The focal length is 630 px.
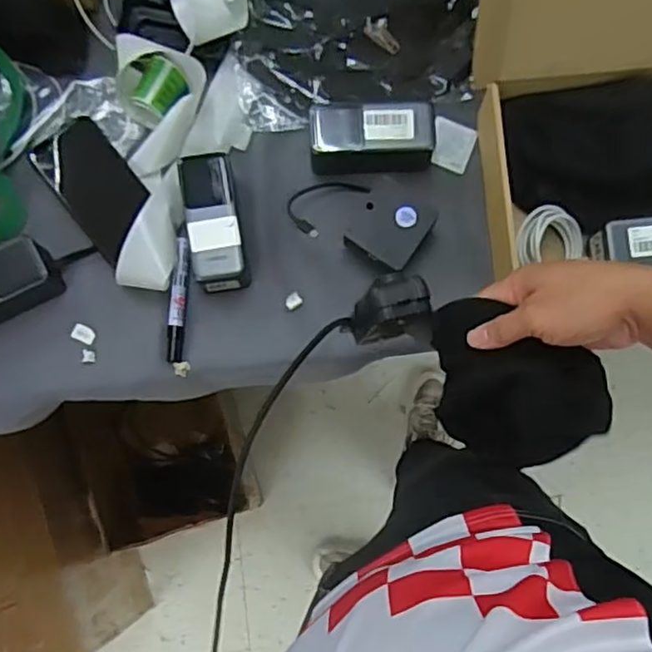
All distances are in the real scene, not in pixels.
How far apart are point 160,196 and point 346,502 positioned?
2.925ft

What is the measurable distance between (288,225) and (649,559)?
3.517 feet

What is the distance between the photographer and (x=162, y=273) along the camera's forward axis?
669mm

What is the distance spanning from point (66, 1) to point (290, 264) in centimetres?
34.4

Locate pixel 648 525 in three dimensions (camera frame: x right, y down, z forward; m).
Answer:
(0.684, 0.426, 1.263)

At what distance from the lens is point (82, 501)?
111.1cm

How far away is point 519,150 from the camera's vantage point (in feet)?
2.32

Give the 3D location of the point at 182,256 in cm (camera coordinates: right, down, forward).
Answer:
(-15.0, -6.4, 69.6)

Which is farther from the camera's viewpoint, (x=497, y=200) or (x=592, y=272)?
(x=497, y=200)

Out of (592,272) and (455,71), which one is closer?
(592,272)

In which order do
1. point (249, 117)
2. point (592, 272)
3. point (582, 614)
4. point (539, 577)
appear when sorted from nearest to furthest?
point (582, 614) → point (539, 577) → point (592, 272) → point (249, 117)

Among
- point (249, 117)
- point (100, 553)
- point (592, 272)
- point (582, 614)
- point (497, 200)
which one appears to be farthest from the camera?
point (100, 553)

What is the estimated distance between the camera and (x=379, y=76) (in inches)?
28.98

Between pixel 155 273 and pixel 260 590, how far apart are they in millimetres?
873

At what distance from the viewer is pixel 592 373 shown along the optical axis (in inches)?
19.68

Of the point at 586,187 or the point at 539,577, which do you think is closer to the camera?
the point at 539,577

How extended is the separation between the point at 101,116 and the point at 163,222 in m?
0.16

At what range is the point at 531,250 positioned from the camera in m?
0.66

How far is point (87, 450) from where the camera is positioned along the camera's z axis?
1.16 metres

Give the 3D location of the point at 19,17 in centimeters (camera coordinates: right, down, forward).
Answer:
(-30.7, -29.8, 72.1)

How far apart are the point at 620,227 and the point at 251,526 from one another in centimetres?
93.6

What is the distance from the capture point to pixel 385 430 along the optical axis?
139.6cm

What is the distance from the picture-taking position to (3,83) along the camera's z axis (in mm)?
753
